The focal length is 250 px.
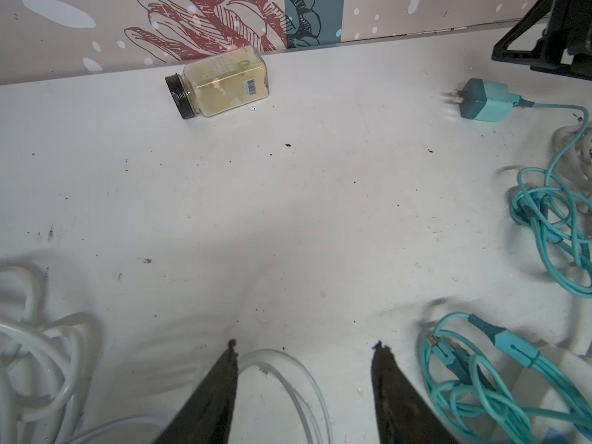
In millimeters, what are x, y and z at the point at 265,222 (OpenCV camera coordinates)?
(-29, 0, 242)

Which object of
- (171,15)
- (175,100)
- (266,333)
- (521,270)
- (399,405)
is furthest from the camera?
(171,15)

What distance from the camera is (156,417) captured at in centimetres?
18.0

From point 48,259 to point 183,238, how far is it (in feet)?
0.382

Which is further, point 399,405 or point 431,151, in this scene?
point 431,151

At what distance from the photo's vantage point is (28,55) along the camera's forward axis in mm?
335

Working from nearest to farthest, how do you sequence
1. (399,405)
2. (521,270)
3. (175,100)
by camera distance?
(399,405)
(521,270)
(175,100)

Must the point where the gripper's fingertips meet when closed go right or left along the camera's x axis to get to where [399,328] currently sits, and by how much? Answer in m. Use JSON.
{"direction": "right", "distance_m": 0.084}

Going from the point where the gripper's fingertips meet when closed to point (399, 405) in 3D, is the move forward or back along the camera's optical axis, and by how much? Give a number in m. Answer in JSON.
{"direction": "back", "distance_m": 0.027}

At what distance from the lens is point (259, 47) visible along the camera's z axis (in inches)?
15.05

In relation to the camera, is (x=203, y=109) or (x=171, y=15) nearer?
(x=203, y=109)

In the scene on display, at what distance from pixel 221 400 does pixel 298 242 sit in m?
0.161

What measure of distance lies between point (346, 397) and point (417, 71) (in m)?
0.373

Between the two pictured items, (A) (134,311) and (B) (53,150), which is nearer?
(A) (134,311)

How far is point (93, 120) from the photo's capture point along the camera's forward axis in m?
0.296

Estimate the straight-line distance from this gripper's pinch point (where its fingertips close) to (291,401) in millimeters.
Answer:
115

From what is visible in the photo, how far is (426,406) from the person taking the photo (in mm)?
67

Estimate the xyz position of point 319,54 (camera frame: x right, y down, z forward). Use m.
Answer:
(0.035, -0.223, 0.350)

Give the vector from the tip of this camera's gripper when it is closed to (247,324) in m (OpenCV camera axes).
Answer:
(-0.040, 0.028, 0.110)

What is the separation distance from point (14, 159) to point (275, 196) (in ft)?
0.928

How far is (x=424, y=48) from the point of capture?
0.358 meters

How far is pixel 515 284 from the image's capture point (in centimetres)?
21.8

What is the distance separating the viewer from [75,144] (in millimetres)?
281

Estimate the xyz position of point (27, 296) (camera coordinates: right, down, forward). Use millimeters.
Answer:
(-219, 56, 210)

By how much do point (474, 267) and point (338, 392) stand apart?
15.8cm

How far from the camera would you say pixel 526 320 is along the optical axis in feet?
0.676

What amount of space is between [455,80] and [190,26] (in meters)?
0.372
